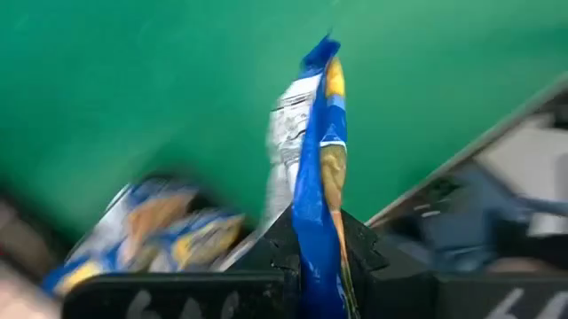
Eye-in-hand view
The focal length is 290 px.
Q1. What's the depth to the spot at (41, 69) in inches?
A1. 11.3

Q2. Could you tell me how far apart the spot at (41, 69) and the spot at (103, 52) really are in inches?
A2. 2.4

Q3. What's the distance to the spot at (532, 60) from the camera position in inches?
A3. 17.1

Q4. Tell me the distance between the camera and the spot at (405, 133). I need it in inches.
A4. 16.2

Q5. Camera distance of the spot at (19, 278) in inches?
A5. 12.6

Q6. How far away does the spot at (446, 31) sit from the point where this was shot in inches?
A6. 15.1

